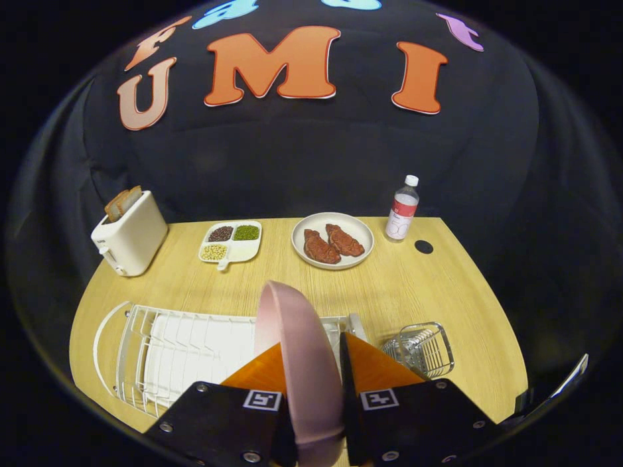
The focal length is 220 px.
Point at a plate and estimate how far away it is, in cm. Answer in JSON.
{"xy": [315, 223], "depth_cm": 54.0}
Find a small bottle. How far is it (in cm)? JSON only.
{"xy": [407, 200], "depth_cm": 43.6}
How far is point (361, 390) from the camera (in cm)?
7.2
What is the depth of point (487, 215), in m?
0.656
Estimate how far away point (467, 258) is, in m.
0.472
